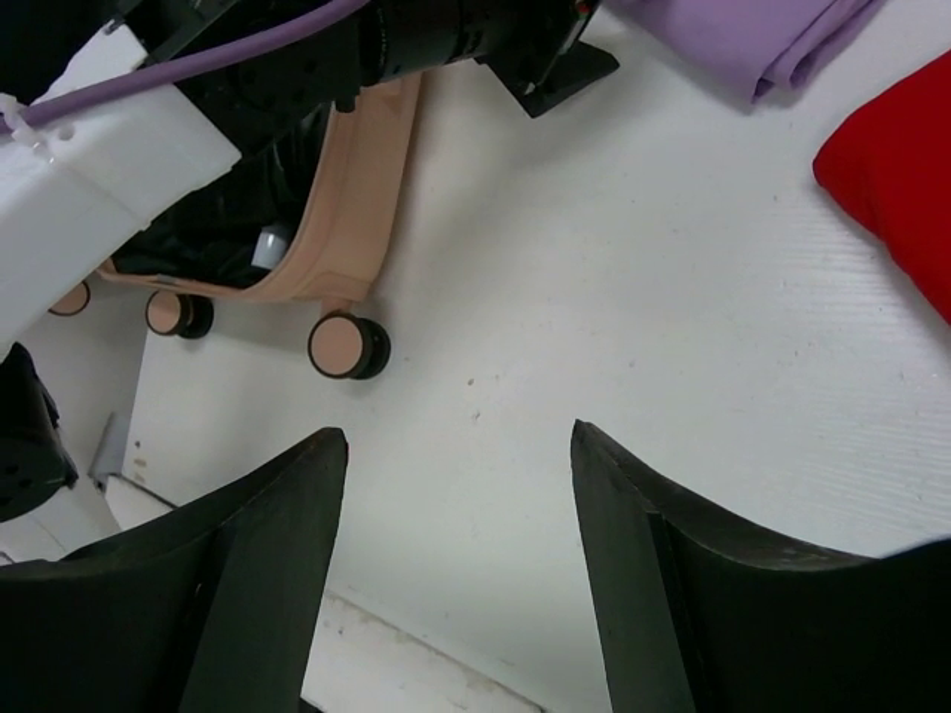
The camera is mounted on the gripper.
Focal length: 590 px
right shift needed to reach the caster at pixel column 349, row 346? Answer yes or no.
no
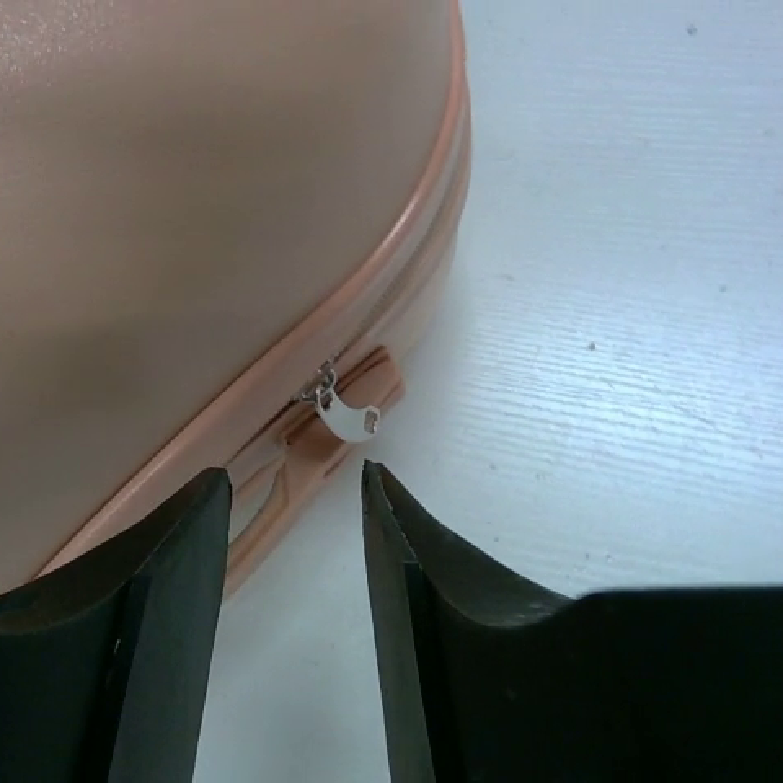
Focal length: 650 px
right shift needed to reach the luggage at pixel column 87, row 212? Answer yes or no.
no
